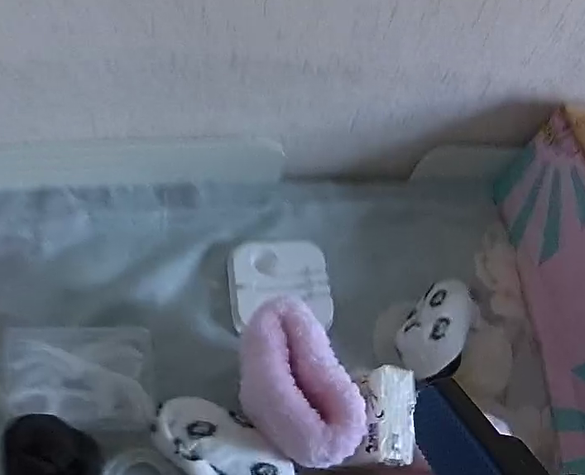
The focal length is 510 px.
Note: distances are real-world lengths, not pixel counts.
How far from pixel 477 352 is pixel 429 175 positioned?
0.132 meters

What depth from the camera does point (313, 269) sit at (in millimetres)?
326

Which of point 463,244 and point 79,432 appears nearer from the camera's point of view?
point 79,432

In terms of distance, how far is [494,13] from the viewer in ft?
0.801

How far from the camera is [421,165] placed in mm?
359

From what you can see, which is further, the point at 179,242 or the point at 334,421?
the point at 179,242

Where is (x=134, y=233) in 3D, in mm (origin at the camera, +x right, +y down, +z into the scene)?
(-101, -3, 315)

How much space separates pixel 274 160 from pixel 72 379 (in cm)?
18.8

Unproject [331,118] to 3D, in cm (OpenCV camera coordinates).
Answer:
(2.5, -7.3, 30.9)

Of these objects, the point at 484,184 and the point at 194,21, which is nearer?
the point at 194,21

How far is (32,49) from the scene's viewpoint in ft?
0.767

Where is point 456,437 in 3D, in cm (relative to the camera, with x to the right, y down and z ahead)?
(3.4, 3.9, 9.4)

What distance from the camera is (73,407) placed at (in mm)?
252

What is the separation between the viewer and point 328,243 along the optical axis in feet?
1.142

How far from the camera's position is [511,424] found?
0.312 meters

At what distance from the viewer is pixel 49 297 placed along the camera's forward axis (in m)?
0.279

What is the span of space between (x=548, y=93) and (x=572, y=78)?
2.2cm

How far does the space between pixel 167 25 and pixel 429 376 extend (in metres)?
0.260

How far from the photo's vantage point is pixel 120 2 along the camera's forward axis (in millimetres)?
220

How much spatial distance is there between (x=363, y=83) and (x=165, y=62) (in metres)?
0.112

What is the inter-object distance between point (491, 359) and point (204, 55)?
27.4 cm
